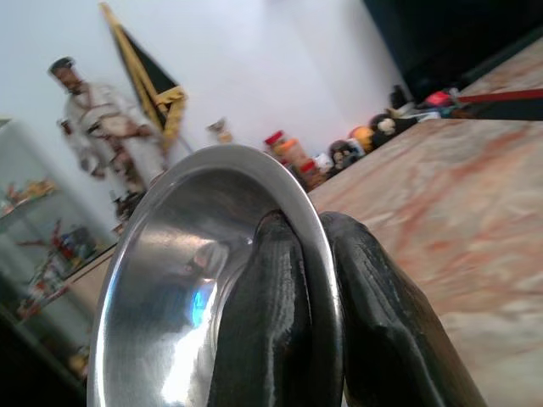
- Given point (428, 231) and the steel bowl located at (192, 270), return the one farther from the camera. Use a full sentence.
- From the camera's viewpoint, the farther of point (428, 231) and the steel bowl located at (192, 270) is point (428, 231).
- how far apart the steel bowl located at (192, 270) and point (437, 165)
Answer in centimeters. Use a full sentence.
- The steel bowl located at (192, 270) and point (437, 165) sit about 55.2 centimeters from each other.
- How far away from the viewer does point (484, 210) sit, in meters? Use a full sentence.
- Looking through the camera, point (484, 210) is about 0.405 meters away.
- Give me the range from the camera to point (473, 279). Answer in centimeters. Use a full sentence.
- Relative to the camera, point (473, 279) sits at a depth of 32.4 centimeters.
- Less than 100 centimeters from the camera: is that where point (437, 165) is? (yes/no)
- yes
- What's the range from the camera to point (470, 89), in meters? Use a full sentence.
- Point (470, 89) sits 0.889 meters from the camera.
